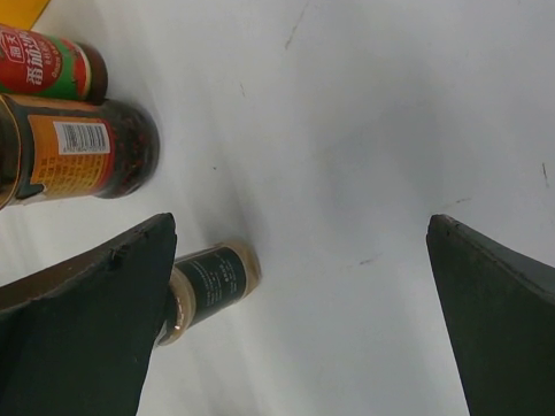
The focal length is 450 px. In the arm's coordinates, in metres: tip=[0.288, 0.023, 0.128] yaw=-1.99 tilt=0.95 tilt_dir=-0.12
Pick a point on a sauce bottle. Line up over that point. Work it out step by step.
Sauce bottle: pixel (14, 60)
Where the gripper would land: (378, 202)
Offset right in the picture ≈ -0.189 m
Offset up in the picture ≈ 0.082 m
Picture right, in the arm's axes = (cos(yaw), sin(yaw)) = (cos(-1.99), sin(-1.99)) = (-0.407, -0.913)
Picture up, in the arm's axes = (-sin(yaw), cos(yaw)) = (0.913, -0.407)
Move = offset right · picture right + offset up · picture up = -0.189 · (-0.407, -0.913) + 0.082 · (0.913, -0.407) = (0.152, 0.139) m
New position = tip + move = (0.288, 0.023) + (0.152, 0.139) = (0.440, 0.162) m
Distance to move = √(0.152² + 0.139²) = 0.206 m
Lined up to begin with (within 0.02 m)? 0.206 ≥ 0.02, so no
